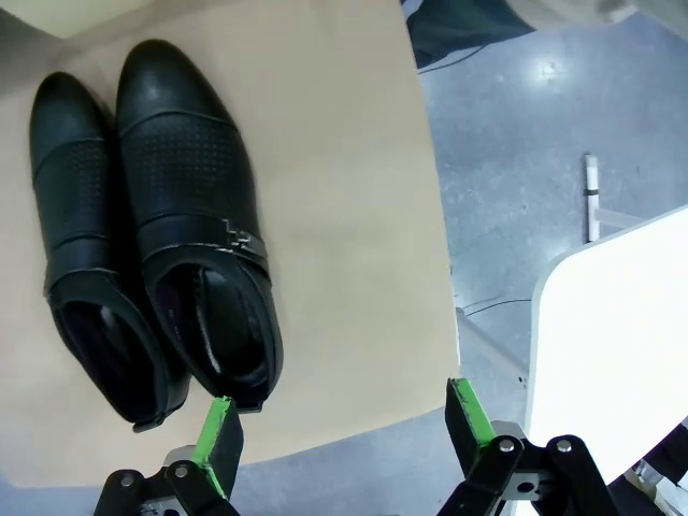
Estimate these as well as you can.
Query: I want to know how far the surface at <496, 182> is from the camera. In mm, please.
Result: approx. 1296 mm
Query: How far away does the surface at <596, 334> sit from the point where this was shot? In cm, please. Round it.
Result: approx. 42 cm
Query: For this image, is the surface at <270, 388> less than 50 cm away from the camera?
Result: yes
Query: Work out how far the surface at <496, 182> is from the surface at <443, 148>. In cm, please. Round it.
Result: approx. 24 cm
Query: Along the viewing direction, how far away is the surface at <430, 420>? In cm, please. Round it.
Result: approx. 153 cm
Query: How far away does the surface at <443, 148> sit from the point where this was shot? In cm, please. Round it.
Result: approx. 123 cm
